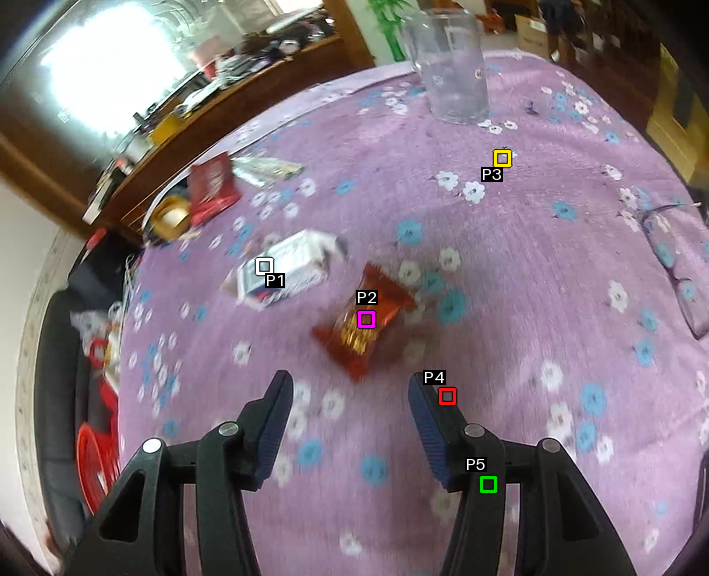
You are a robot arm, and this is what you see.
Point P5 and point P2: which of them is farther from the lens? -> Point P2
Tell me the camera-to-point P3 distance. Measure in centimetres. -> About 22.2 centimeters
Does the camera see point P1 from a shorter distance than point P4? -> No
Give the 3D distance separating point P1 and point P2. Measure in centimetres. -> About 10.5 centimeters
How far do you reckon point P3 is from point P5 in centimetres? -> About 29.2 centimeters
